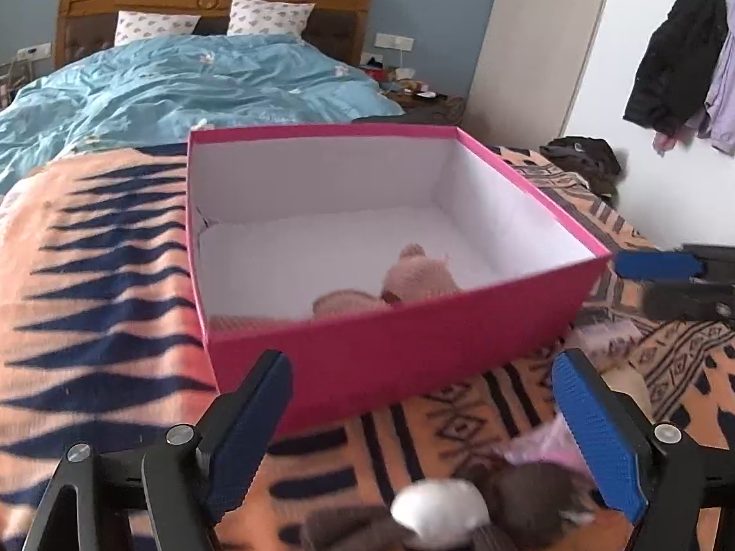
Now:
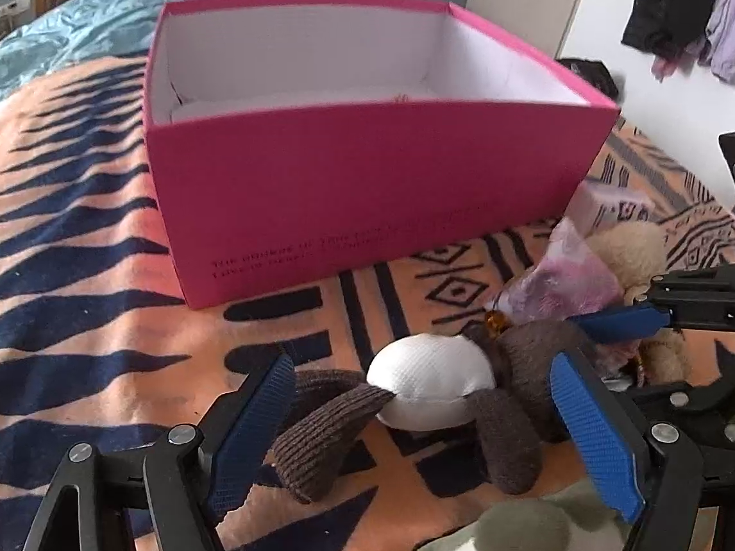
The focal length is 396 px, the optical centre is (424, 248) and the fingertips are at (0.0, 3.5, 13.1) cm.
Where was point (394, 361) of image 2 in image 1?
[412, 505]
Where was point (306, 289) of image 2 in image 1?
[334, 428]
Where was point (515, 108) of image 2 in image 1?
[514, 282]
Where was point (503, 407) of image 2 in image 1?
[496, 538]
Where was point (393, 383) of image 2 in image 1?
[413, 523]
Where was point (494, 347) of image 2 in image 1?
[490, 491]
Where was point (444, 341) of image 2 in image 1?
[451, 486]
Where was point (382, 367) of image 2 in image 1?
[403, 509]
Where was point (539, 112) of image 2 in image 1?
[535, 280]
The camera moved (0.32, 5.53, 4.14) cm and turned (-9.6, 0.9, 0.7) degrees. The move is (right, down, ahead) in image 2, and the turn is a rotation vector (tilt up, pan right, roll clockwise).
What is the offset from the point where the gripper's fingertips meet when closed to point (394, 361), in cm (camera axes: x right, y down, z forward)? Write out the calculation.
Same point in image 1: (412, 505)
Lens distortion: too large to triangulate
Depth ≈ 14.5 cm
Right of the camera ≈ -1.1 cm
Down from the camera ≈ 4.3 cm
From the fingertips = (right, down, depth) - fingertips = (-1.1, 4.3, 14.5) - (0.0, 3.5, 13.1) = (-1.1, 0.8, 1.4) cm
Would closing now pinch that exact spot? maybe
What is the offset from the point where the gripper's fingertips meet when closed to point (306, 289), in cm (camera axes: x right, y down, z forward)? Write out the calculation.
Same point in image 1: (334, 428)
Lens distortion: too large to triangulate
Depth ≈ 20.7 cm
Right of the camera = (x - centre x) * depth / focal length = (306 - 424) * 20.7 / 396 = -6.2 cm
Down from the camera = (y - centre y) * depth / focal length = (289 - 248) * 20.7 / 396 = 2.1 cm
From the fingertips = (right, down, depth) - fingertips = (-6.2, 2.1, 20.7) - (0.0, 3.5, 13.1) = (-6.2, -1.4, 7.6) cm
Would closing now pinch that exact spot? no
